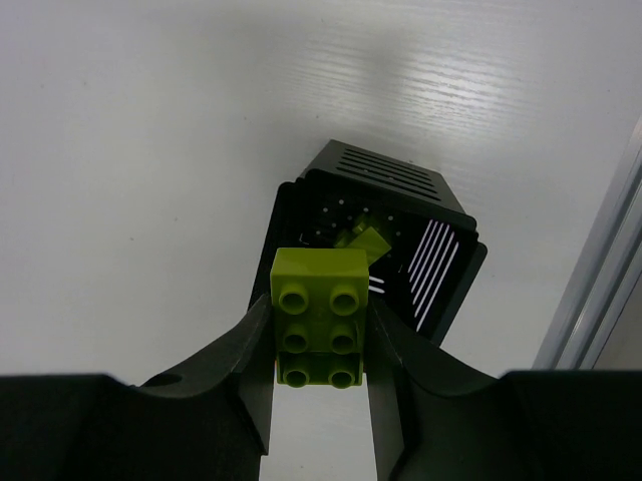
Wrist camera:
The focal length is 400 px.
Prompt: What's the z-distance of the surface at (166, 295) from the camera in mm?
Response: Approximately 311 mm.

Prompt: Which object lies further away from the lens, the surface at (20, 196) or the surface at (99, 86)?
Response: It's the surface at (20, 196).

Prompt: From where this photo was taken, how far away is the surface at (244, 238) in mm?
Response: 284 mm, roughly.

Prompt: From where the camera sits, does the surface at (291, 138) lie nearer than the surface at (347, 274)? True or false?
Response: false

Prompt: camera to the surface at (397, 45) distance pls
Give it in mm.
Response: It's roughly 225 mm from the lens.

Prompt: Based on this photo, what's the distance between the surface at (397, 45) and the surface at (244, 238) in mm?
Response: Straight line: 160 mm.

